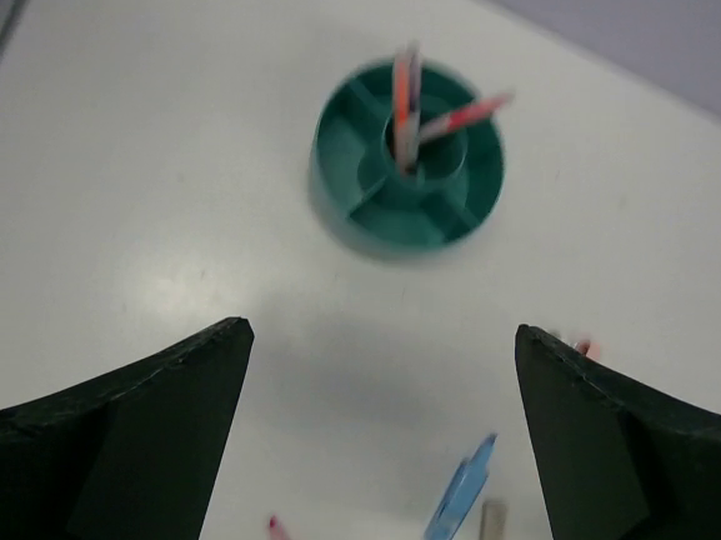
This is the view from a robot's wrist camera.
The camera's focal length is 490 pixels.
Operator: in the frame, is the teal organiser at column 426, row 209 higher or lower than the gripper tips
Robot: higher
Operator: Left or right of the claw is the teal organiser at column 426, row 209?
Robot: right
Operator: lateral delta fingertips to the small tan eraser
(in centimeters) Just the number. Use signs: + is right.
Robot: 9.5
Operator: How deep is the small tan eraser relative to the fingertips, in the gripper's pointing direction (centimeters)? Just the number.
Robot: 4.1
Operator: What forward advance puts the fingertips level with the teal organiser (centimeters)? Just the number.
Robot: 21.7
